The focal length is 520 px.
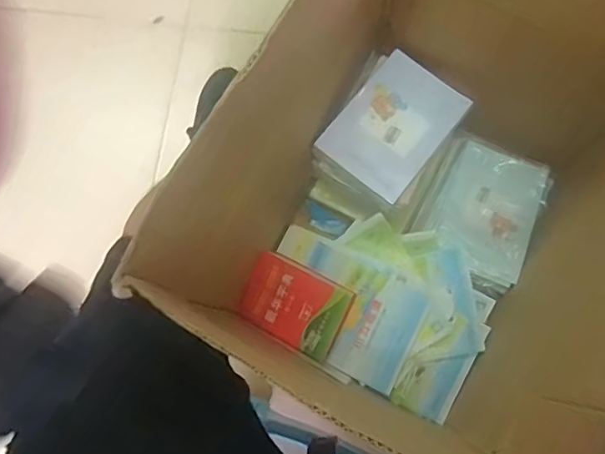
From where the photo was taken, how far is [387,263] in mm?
705

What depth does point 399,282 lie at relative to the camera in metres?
0.70

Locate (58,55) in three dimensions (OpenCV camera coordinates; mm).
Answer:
(-447, -317, 1017)

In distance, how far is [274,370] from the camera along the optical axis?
55.5 centimetres

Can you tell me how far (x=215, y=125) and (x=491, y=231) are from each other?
1.608 feet

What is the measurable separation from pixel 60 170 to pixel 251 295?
57.0cm

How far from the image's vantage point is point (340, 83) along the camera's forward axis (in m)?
0.64

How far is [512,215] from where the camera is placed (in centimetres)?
72.0

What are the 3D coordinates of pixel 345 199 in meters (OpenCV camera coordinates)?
(0.062, -0.040, 0.741)

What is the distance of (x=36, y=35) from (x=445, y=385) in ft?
3.01

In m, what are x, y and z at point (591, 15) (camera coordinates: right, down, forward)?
(0.326, -0.238, 0.564)

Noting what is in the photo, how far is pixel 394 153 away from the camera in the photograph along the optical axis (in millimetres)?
654

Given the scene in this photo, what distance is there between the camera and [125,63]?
3.610 ft

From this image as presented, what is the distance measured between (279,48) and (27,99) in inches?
30.04

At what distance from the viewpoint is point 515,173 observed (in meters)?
0.72

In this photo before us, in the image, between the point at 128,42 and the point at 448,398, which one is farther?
the point at 128,42

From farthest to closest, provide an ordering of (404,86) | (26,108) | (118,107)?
(118,107)
(26,108)
(404,86)

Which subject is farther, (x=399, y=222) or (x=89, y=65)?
(x=89, y=65)

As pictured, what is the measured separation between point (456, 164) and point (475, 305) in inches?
7.94

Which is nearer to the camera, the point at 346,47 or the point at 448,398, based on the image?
the point at 346,47

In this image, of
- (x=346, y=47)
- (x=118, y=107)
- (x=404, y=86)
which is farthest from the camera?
(x=118, y=107)

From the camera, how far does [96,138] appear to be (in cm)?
108.2

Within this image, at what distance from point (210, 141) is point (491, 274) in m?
0.48
